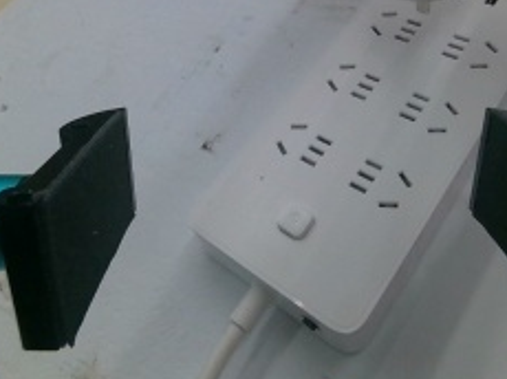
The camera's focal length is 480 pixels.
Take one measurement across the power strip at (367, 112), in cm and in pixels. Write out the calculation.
True size ≈ 8.3 cm
Edge pixels: (311, 77), (460, 171)
Size in the image = sqrt((460 - 311)^2 + (171 - 77)^2) = 176 px
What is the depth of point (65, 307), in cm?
7.4
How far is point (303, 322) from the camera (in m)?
0.185
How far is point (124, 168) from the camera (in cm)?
10.1
